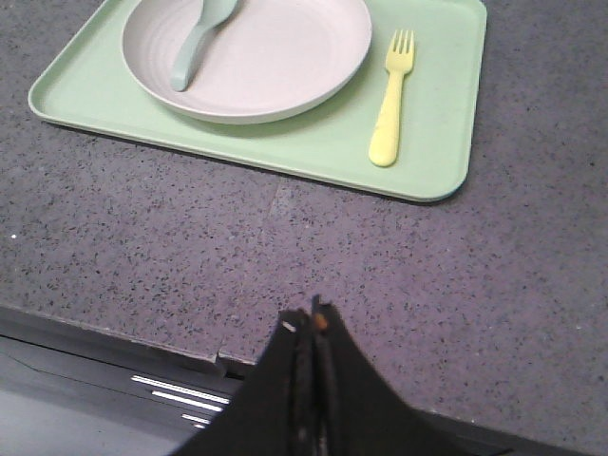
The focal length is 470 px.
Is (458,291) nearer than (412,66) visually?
Yes

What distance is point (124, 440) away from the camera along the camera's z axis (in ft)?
3.179

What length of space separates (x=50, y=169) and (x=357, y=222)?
247 millimetres

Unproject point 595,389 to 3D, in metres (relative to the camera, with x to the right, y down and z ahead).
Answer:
(0.173, 0.101, 0.277)

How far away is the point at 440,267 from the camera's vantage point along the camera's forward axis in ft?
1.055

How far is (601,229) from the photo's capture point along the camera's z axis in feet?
1.098

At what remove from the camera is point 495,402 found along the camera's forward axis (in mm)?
274

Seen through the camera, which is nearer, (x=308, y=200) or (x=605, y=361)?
(x=605, y=361)

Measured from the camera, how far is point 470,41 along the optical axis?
0.447m

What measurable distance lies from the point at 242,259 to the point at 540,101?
28.8 centimetres

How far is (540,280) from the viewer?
314 mm

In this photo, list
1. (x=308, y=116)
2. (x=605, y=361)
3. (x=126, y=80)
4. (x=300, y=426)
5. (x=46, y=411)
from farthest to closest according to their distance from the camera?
(x=46, y=411) > (x=126, y=80) > (x=308, y=116) > (x=605, y=361) > (x=300, y=426)

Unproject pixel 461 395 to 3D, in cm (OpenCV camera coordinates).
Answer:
(9.4, 10.5, 27.7)

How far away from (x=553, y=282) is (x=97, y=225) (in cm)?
32.2

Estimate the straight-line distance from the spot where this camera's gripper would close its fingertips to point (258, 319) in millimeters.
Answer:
194

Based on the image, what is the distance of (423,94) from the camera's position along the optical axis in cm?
41.1

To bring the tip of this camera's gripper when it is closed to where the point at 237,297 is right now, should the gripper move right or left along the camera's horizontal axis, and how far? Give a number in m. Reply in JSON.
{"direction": "left", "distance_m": 0.046}

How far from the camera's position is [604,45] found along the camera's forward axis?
0.442m

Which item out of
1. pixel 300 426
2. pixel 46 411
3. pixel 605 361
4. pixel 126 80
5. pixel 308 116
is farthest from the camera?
pixel 46 411

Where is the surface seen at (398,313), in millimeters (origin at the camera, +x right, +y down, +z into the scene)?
(63, 62, 305)

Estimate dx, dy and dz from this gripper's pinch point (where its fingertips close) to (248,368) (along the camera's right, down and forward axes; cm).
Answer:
(-3.6, 6.3, 18.0)

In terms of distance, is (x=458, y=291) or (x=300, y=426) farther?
(x=458, y=291)

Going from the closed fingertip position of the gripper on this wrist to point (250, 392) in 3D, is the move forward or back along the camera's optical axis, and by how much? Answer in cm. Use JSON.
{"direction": "back", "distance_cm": 3.9}

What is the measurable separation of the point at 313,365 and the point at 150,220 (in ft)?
0.921

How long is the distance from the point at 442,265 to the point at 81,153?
29.6 cm

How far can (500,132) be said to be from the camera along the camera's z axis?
1.269ft

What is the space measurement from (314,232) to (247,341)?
9.1 centimetres
